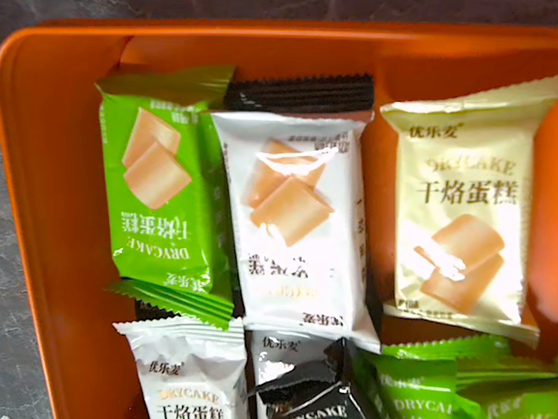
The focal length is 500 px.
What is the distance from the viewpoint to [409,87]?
0.170 meters

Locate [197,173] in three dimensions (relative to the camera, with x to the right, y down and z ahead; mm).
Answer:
(-26, -11, 175)

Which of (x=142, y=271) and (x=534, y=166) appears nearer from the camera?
(x=534, y=166)

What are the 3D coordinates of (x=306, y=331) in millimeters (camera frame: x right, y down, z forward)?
(11, 41, 182)

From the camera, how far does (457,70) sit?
162 millimetres

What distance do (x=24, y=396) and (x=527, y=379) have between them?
0.899 ft

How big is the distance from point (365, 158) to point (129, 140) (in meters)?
0.083

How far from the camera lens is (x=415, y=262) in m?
0.169

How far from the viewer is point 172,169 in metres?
0.180

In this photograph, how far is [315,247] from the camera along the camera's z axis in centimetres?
16.5

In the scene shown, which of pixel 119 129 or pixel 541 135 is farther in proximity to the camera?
pixel 119 129

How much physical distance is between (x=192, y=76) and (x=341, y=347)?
0.332ft

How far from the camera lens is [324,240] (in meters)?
0.164

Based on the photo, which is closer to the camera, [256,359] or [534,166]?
[534,166]

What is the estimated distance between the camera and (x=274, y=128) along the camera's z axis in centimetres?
15.9

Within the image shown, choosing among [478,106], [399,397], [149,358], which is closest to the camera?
[478,106]

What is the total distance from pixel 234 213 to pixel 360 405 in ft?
0.252

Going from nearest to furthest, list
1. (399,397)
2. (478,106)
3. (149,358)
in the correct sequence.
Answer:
1. (478,106)
2. (399,397)
3. (149,358)

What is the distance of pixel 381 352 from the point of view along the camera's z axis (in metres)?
0.180

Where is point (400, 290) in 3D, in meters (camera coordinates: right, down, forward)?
(0.044, 0.027, 0.173)

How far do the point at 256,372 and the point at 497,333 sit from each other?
9.4 cm

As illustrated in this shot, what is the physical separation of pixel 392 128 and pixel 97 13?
0.128 metres

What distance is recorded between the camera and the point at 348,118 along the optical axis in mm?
150
